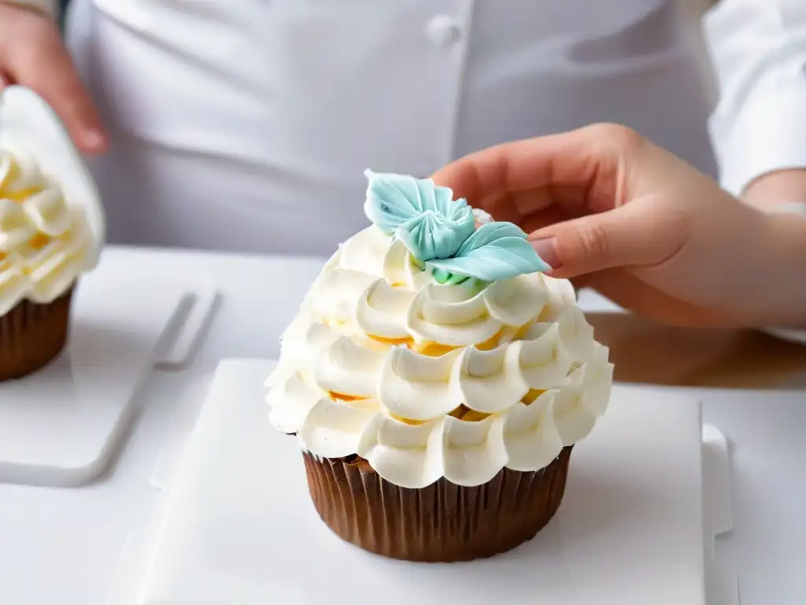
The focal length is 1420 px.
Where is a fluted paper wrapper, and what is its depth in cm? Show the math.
Position in the image: (434, 509)
Endpoints: (313, 504), (556, 511)
Apparent span = √((556 - 313)² + (511 - 504)²) = 243 px
Actual span ≈ 6.8 cm
Distance = focal length · actual span / apparent span = 1420 · 6.8 / 243 = 39.7 cm
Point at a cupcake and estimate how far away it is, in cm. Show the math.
Position in the image: (438, 380)
Endpoints: (428, 180), (444, 558)
Apparent span = √((444 - 428)² + (558 - 180)²) = 378 px
Actual span ≈ 10.4 cm
Distance = focal length · actual span / apparent span = 1420 · 10.4 / 378 = 39.1 cm
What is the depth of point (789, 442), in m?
0.47
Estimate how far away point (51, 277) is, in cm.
46.5
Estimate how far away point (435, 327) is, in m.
0.39
